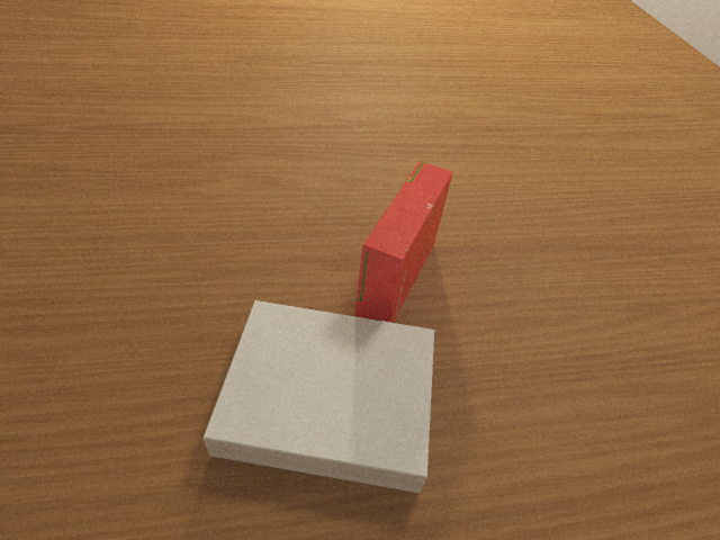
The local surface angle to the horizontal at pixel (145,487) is 0°.
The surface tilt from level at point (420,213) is 1°.
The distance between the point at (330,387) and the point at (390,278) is 9 centimeters.
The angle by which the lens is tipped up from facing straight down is 43°.
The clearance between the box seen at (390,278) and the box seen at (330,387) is 1 centimeter.
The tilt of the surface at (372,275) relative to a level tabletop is 90°.
